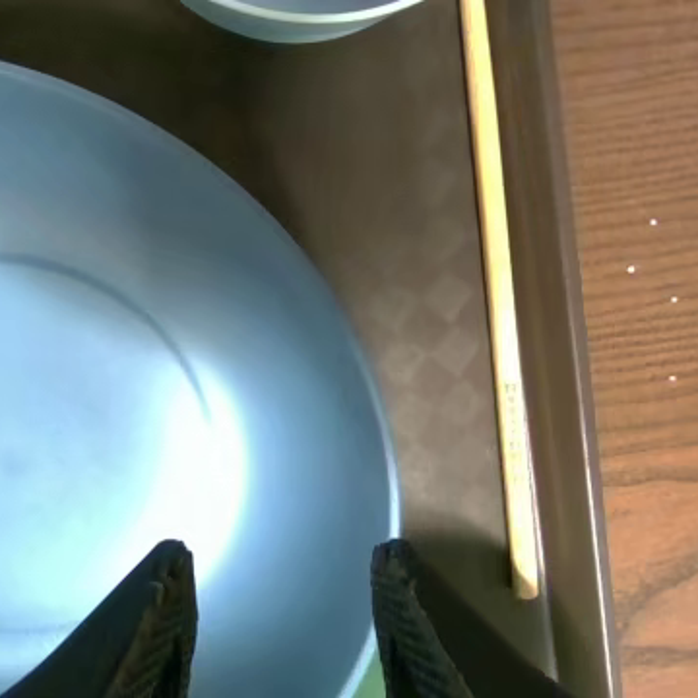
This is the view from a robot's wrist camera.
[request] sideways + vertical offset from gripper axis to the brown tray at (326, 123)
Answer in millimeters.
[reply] 15 mm right; 50 mm up.
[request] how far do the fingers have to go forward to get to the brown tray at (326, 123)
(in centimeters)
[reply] Around 12.7 cm.
